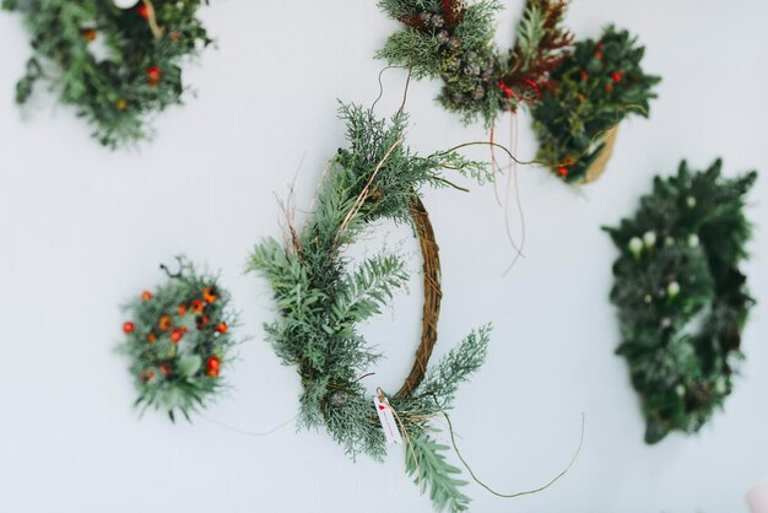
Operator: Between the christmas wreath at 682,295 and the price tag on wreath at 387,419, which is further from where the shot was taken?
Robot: the christmas wreath
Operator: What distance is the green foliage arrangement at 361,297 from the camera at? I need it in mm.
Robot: about 1172mm
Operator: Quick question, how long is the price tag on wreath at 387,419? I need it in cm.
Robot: about 5.8cm
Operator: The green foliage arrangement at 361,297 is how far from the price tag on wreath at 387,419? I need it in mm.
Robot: about 129mm
